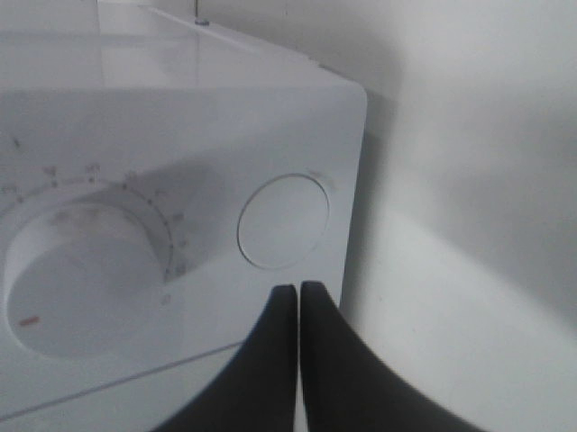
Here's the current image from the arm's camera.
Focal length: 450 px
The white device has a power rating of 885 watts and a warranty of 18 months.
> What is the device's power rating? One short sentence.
Its power rating is 885 watts.
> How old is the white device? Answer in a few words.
Can't tell from the photo.
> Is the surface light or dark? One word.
Light
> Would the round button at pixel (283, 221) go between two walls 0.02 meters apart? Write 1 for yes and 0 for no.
0
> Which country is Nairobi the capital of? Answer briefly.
Kenya
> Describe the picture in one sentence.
A white box-shaped device with a round knob and a flat circular button sits on a pale surface, with a dark gripper at the bottom of the view.
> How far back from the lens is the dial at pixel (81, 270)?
0.108 meters
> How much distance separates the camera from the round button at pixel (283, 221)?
0.153 meters
